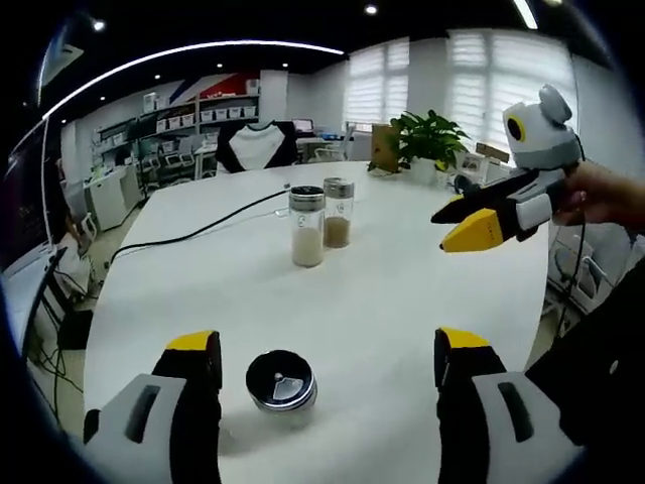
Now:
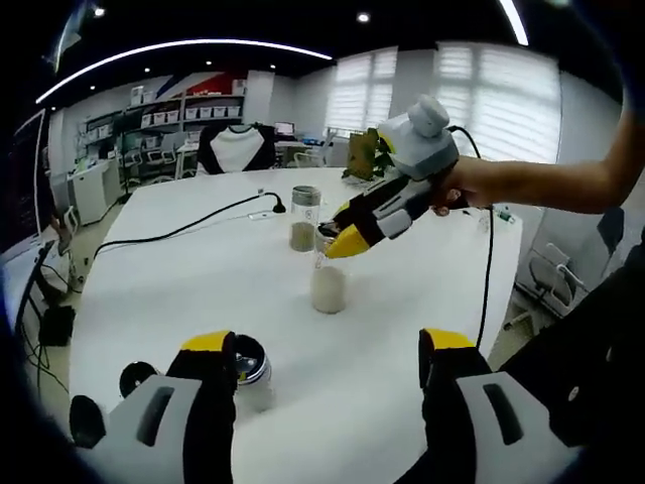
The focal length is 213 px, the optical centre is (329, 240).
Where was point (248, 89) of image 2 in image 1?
[262, 88]
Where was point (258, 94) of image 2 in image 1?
[273, 92]
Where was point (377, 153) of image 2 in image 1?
[401, 145]
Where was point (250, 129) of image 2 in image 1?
[269, 126]
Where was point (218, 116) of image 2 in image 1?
[234, 117]
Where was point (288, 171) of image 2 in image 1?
[312, 166]
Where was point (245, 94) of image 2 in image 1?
[260, 93]
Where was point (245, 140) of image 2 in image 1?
[265, 137]
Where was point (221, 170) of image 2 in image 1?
[242, 169]
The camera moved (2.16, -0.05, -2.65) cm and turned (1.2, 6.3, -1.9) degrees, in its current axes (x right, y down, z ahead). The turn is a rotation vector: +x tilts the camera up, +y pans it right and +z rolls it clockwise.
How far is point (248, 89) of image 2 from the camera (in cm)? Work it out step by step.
Same point in image 1: (262, 88)
Lens distortion: too large to triangulate
Depth by eye: about 366.2 cm
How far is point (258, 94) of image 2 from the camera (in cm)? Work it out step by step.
Same point in image 1: (273, 92)
Lens distortion: too large to triangulate
Depth by eye: about 384.8 cm
